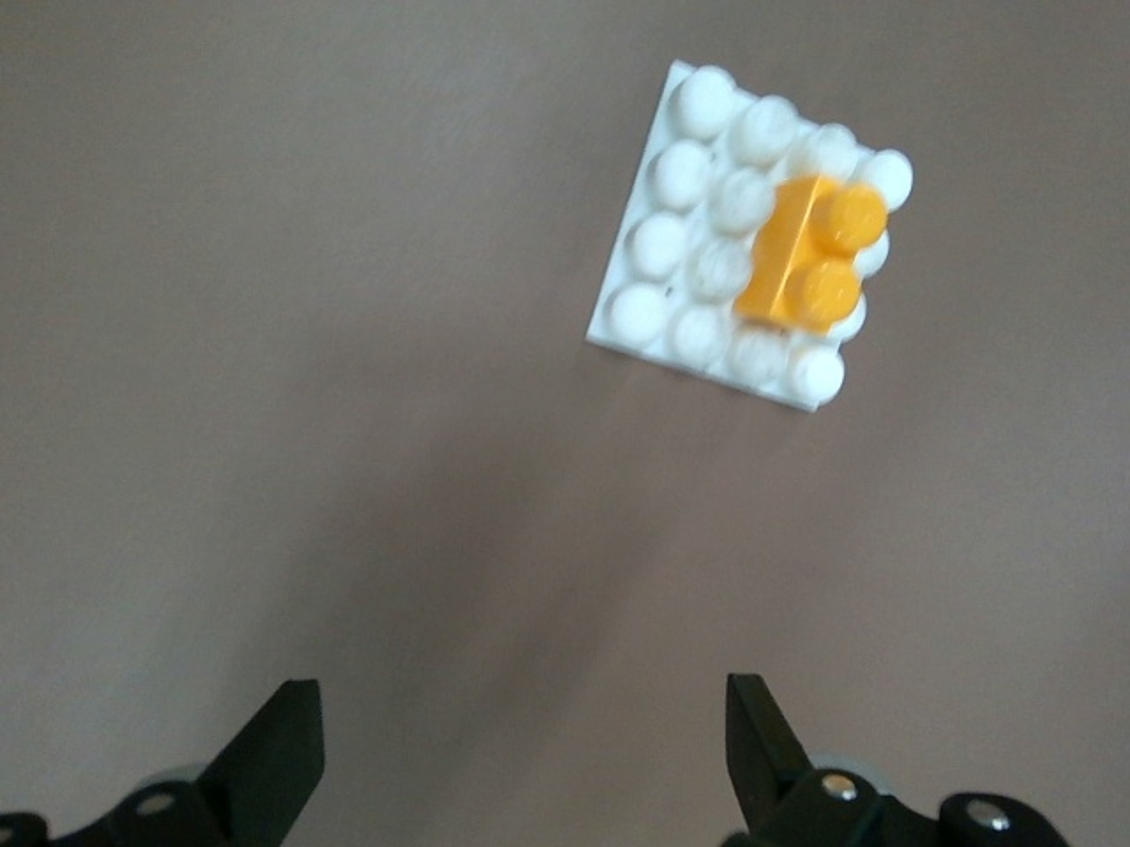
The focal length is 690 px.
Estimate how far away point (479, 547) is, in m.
0.330
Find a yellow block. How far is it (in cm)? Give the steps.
Position in the image: (825, 219)
Endpoints: (785, 327), (839, 182)
Size in the image = sqrt((839 - 785)**2 + (327 - 182)**2) = 155 px
Actual size ~ 6.4 cm
Distance from the camera = focal length * actual size / size in the image = 690 * 6.4 / 155 = 28.5 cm
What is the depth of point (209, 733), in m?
0.317
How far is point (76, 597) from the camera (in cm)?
29.2
